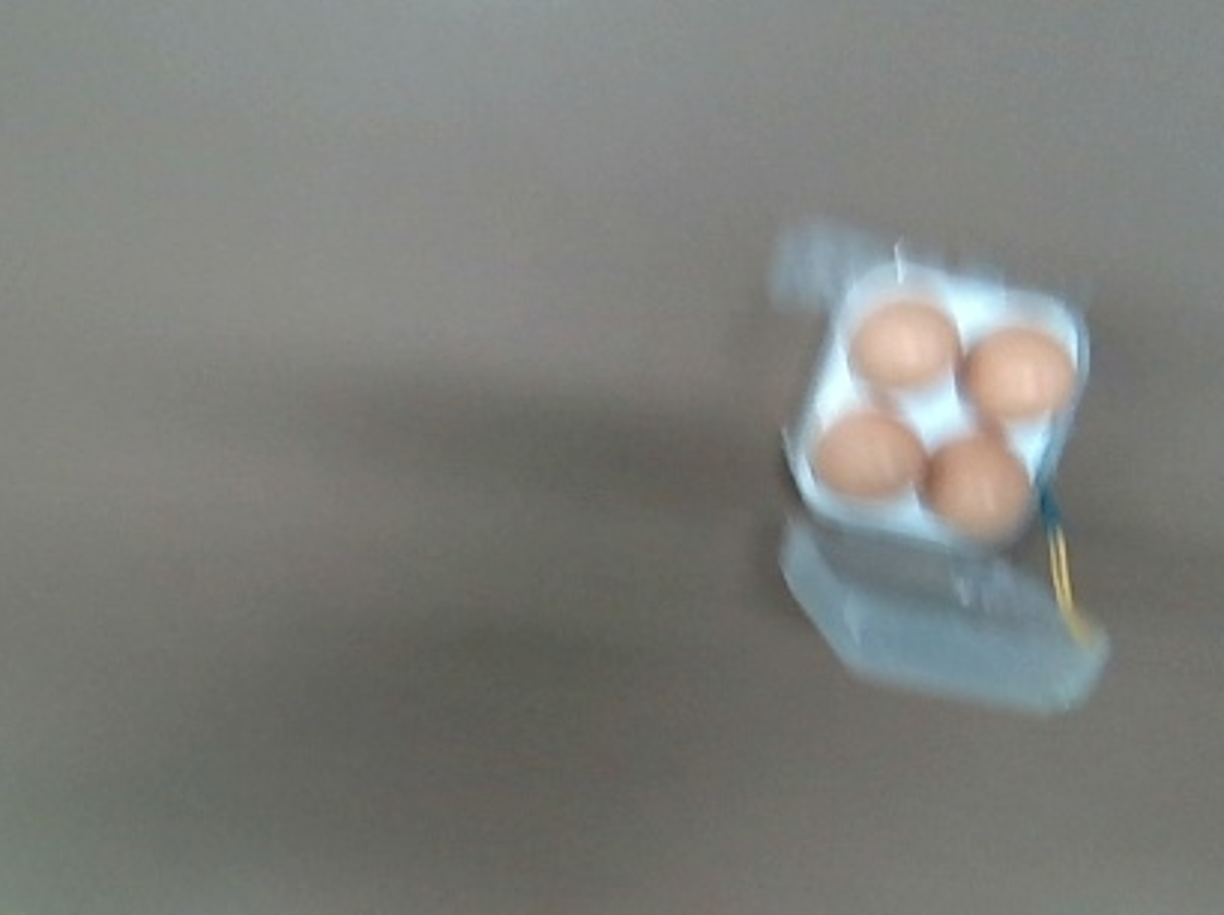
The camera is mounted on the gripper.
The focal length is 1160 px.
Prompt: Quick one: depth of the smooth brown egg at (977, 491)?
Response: 45.3 centimetres or so.

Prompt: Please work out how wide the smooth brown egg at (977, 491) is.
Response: Looks like 4.2 centimetres.

